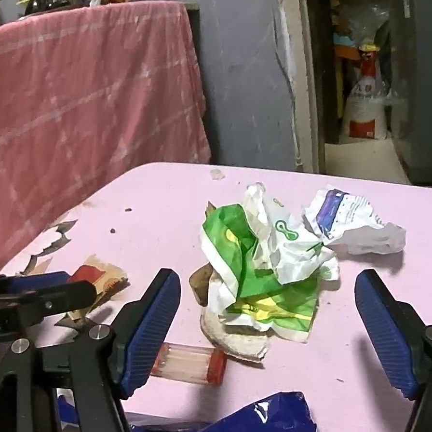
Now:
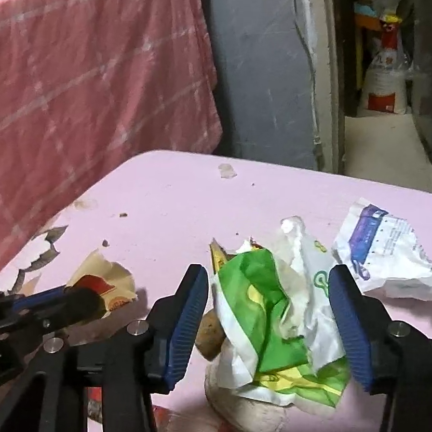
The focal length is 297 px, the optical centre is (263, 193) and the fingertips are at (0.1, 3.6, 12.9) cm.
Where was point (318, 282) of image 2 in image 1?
[278, 228]
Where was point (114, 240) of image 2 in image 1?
[120, 229]
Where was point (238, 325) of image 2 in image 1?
[220, 258]
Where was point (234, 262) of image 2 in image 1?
[215, 213]
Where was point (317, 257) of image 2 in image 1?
[276, 210]
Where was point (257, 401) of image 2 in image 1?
[242, 327]
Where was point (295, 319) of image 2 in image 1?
[264, 257]
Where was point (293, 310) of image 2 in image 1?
[262, 250]
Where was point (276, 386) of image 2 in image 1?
[256, 316]
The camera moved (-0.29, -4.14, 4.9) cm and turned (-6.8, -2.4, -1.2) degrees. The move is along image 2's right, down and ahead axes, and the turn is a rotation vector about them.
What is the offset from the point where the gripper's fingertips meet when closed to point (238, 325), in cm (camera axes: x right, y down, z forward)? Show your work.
Same point in image 1: (220, 258)
Lens distortion: too large to triangulate
Depth by eye ~ 11.5 cm
Right of the camera ~ -1.0 cm
Down from the camera ~ 5.5 cm
Offset = (right, down, depth) - fingertips = (-1.0, 5.5, 11.5) - (0.1, 3.6, 12.9) = (-1.1, 1.9, -1.4) cm
Between the fingers? maybe
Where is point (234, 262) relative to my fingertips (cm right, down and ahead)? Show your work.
Same point in image 1: (215, 213)
Lens distortion: small
With the camera's turn undone = (215, 213) rotated by (6.8, 2.4, 1.2) degrees = (228, 177)
Parallax in y = 177 - 262 = -85 px
Pixels from centre = 177 - 193 = -16 px
Depth = (focal length * move down - pixels from centre * move ahead) / parallax = (297 * (-4.14) - (-16) * 4.9) / (-85) = (-1229.58 - (-78.4)) / (-85) = -1151.18 / (-85) = 13.5 cm
Right of the camera = (x - centre x) * depth / focal length = (234 - 263) * 13.5 / 297 = -1.3 cm
Down from the camera = (y - centre y) * depth / focal length = (262 - 193) * 13.5 / 297 = 3.1 cm
Offset = (right, down, depth) - fingertips = (-1.3, 3.1, 13.5) - (0.1, 3.6, 12.9) = (-1.4, -0.5, 0.6) cm
Between the fingers? maybe
